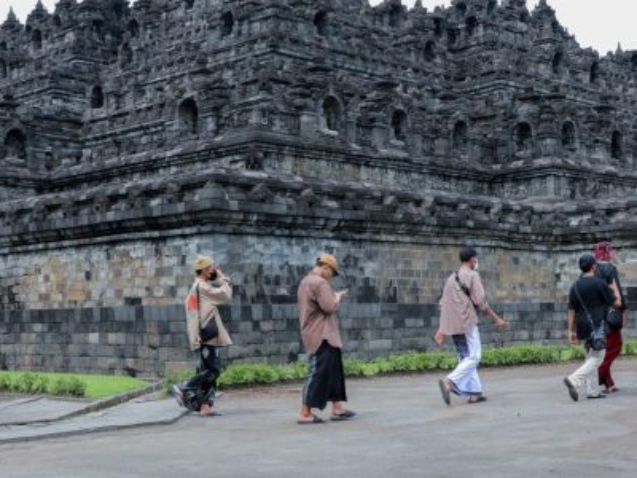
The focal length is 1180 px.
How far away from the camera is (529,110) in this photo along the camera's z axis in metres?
42.0

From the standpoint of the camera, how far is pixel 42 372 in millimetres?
25914

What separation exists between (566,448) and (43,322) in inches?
648

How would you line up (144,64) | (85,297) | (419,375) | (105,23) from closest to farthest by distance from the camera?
1. (419,375)
2. (85,297)
3. (144,64)
4. (105,23)

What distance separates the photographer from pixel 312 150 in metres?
34.6

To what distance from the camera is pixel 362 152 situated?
36322 millimetres

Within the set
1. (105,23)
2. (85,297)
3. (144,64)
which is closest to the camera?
(85,297)

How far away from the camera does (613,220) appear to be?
33.6m

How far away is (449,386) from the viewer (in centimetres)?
1637

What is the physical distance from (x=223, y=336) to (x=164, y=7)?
31.2 metres

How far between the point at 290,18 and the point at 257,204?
611 inches

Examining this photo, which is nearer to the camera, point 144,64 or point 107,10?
point 144,64

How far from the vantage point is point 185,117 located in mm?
36665

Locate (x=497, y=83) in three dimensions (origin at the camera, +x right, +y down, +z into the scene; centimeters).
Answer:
(706, -612, 4667)

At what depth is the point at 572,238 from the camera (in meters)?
34.4

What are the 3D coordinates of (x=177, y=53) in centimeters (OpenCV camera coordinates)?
(-503, -662, 4202)

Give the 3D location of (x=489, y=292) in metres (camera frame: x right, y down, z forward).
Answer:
(4.73, 1.47, 32.71)

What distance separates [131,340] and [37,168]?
18.6 metres

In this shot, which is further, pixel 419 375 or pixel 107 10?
pixel 107 10

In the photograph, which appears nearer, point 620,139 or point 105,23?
point 620,139

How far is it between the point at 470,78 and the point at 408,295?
19.9 meters

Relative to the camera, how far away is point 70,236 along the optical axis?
28479 millimetres

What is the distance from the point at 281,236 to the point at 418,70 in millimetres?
20920
